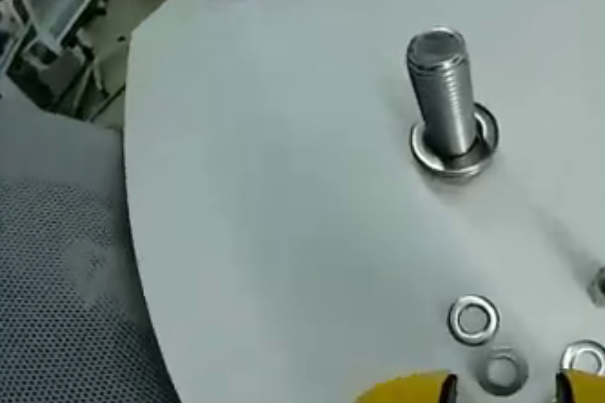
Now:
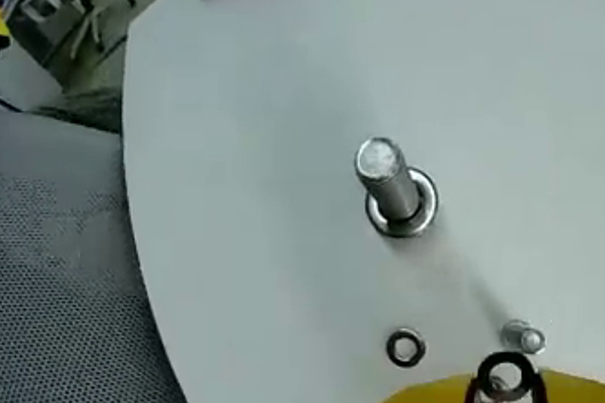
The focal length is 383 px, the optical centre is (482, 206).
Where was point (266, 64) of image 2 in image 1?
[282, 38]
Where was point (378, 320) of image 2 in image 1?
[435, 290]
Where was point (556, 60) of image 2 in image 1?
[593, 8]
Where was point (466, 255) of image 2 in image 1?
[535, 200]
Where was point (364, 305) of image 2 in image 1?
[415, 274]
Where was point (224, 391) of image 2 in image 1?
out of view
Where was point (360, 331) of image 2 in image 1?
[412, 307]
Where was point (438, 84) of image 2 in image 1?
[476, 34]
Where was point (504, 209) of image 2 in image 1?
[570, 148]
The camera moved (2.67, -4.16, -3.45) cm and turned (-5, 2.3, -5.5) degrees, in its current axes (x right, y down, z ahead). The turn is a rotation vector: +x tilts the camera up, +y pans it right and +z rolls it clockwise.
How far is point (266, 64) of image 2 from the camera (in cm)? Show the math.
In image 1: (282, 38)
Lens distortion: too large to triangulate
Depth ≈ 23.6 cm
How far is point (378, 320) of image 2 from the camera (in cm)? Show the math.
In image 1: (435, 290)
Lens distortion: too large to triangulate
Depth ≈ 19.3 cm
